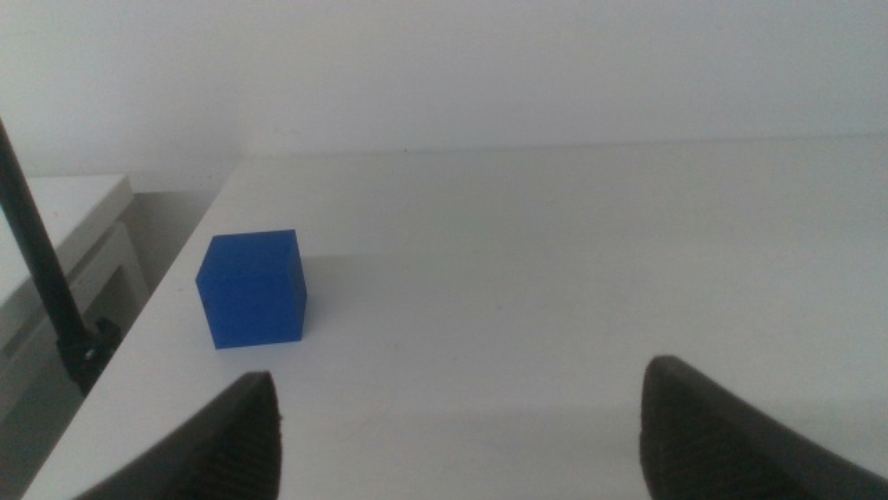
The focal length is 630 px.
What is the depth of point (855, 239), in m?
0.456
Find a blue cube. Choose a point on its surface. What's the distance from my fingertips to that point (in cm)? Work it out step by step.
Where the fingertips would meet: pixel (470, 404), depth ≈ 11.9 cm
Blue cube: pixel (253, 289), depth ≈ 36.4 cm
Ahead = object depth - fingertip depth = 36.4 - 11.9 = 24.5 cm
Right of the fingertips ≈ -11.8 cm
Down from the fingertips ≈ -0.7 cm
Distance = √(ahead² + right² + down²) = √(24.5² + (-11.8)² + (-0.7)²) = 27.2 cm
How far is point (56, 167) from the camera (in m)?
0.643
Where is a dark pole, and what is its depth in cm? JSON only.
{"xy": [50, 290], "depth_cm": 46.2}
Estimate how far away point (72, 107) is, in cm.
61.1
